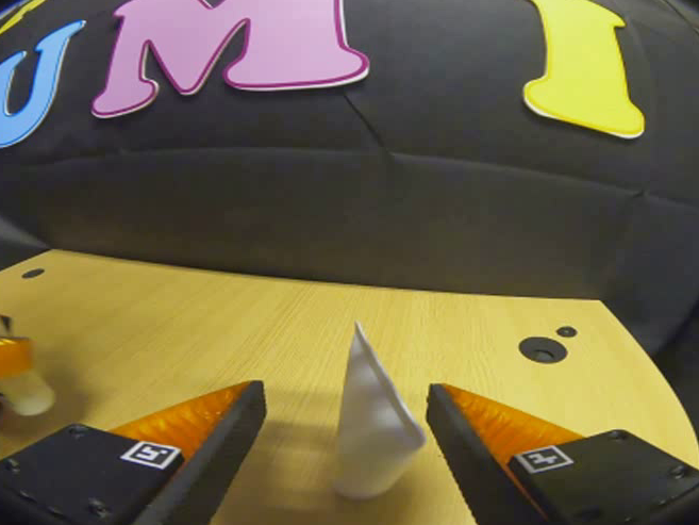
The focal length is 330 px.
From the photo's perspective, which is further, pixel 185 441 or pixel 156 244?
pixel 156 244

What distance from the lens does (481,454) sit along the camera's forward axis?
0.077 meters

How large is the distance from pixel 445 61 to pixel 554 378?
1.307 ft

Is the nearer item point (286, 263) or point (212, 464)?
point (212, 464)

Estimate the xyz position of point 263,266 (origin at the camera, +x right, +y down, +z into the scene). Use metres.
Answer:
(-0.130, 0.006, 0.479)

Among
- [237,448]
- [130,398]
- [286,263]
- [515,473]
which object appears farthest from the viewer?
[286,263]

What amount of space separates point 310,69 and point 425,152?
170 millimetres

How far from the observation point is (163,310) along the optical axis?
36.3 centimetres

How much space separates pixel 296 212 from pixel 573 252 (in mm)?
394

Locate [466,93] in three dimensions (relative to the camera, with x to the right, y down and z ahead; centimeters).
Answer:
(12.8, -21.3, 28.5)

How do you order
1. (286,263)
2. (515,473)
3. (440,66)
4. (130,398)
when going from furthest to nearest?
(286,263), (440,66), (130,398), (515,473)

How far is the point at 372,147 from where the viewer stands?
341 mm

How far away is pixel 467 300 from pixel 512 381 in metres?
0.185

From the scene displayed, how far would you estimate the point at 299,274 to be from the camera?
1.573ft

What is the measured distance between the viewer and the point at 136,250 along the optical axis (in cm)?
49.8

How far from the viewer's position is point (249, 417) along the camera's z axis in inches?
4.55

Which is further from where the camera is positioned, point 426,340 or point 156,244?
point 156,244

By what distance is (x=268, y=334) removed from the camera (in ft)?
1.098

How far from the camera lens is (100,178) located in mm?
399

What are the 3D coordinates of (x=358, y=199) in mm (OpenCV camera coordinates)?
(10, -86, 384)

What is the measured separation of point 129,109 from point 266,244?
13.09 inches

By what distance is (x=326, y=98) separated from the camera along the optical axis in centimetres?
31.1

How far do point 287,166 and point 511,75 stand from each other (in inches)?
11.80
